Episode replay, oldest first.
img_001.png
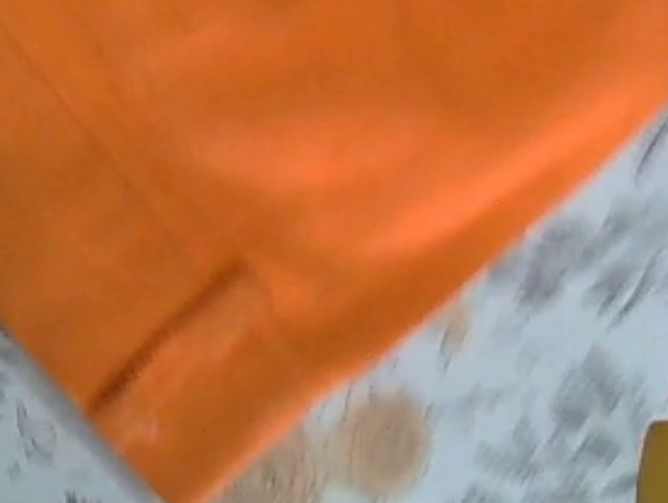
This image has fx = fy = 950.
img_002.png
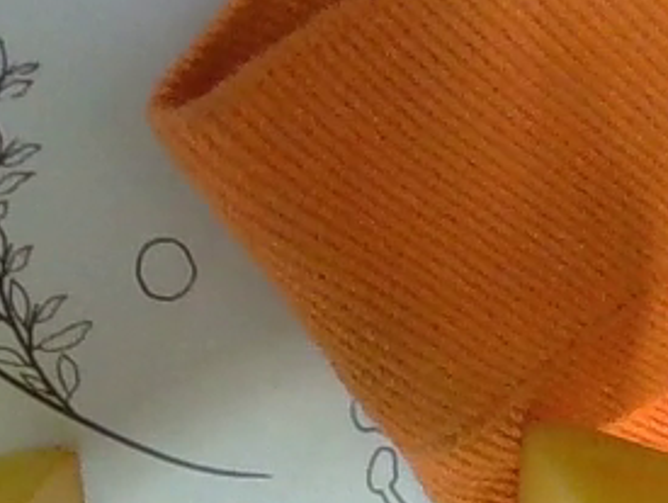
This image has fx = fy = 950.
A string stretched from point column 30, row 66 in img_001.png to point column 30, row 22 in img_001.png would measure 10 millimeters.
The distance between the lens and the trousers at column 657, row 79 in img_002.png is 91 millimeters.
